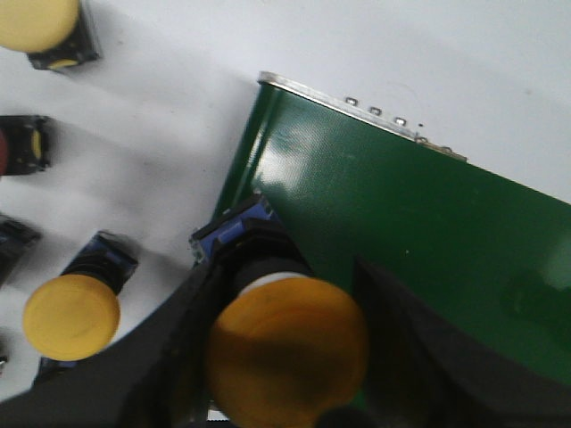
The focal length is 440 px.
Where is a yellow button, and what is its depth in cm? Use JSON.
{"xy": [72, 316], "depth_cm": 18.7}
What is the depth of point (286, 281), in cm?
10.0
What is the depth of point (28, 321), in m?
0.184
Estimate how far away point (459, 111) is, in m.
0.297
